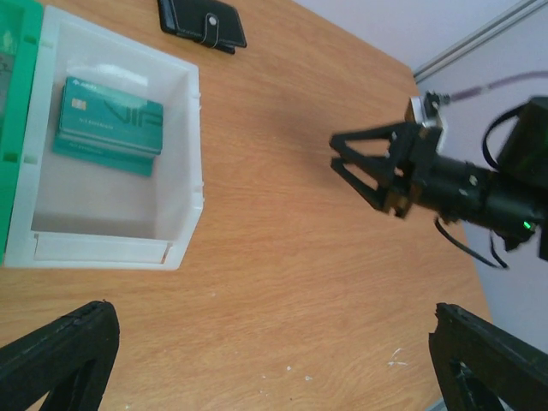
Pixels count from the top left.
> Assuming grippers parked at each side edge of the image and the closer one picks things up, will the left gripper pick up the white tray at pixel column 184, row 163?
yes
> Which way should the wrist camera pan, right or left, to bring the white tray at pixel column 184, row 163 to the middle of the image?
left
